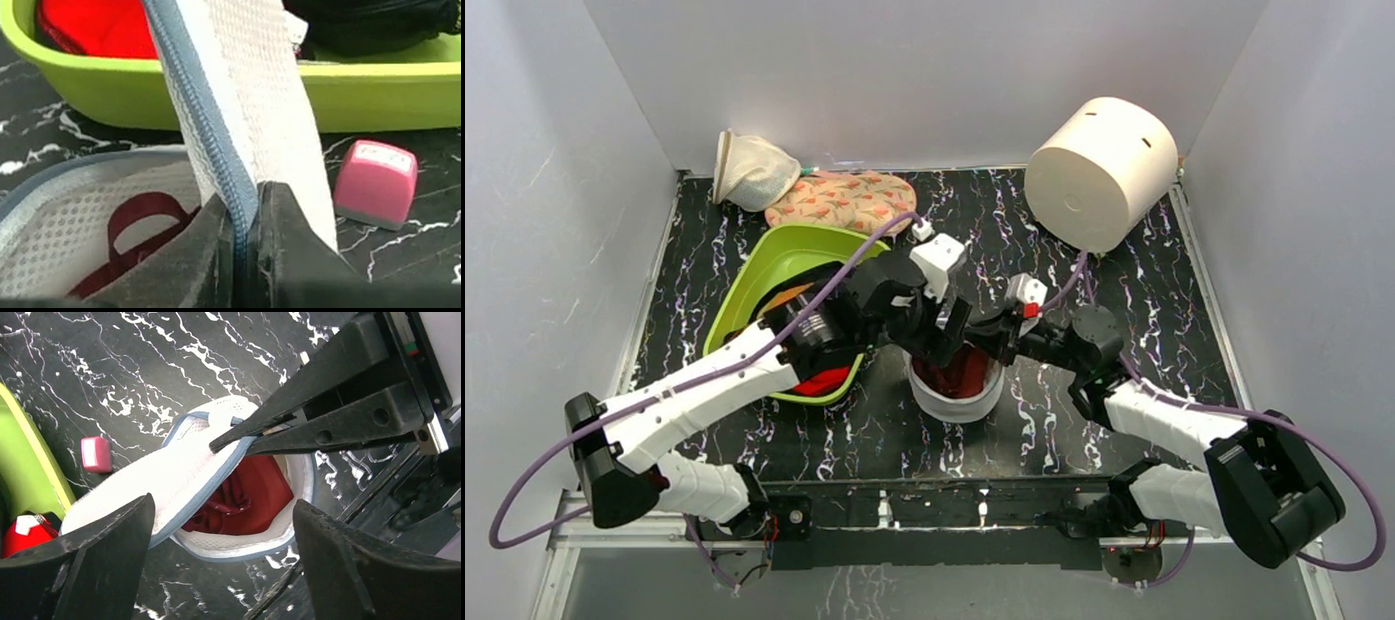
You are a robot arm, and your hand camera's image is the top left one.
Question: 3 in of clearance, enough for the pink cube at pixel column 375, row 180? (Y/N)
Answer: Y

